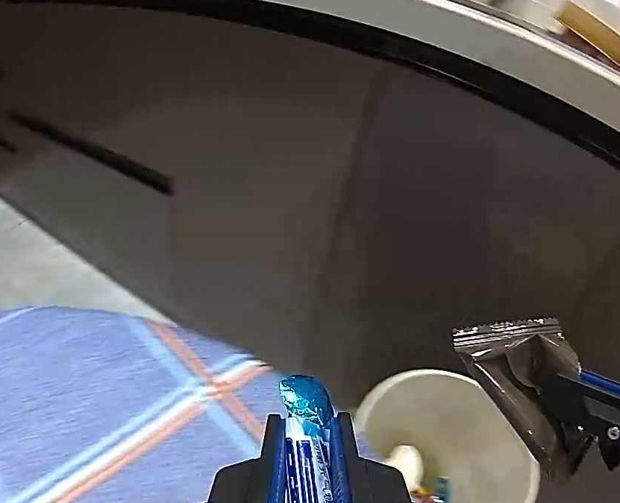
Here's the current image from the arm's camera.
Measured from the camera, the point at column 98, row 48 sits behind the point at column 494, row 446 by 28 cm.
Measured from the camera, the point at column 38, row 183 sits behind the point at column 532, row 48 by 71 cm.
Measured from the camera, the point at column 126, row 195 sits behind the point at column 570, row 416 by 75 cm.
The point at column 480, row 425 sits 46 cm from the camera.
